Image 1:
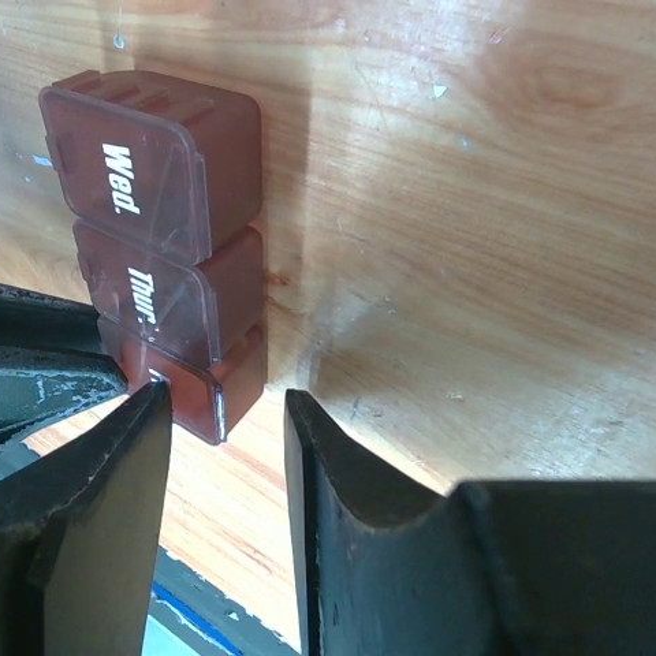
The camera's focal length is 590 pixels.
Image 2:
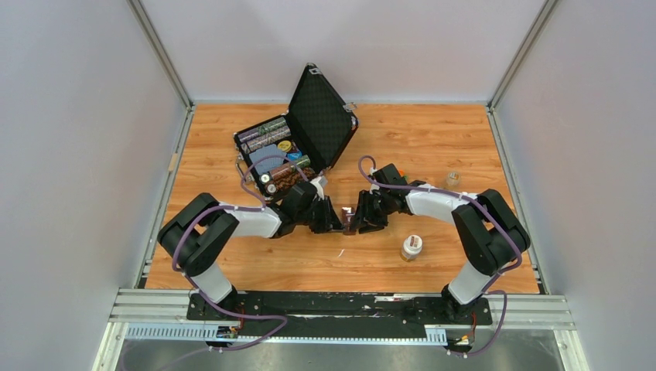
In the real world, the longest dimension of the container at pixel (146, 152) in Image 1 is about 6.8cm.
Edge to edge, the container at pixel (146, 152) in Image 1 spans 4.3cm.
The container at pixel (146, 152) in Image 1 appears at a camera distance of 10.3cm.
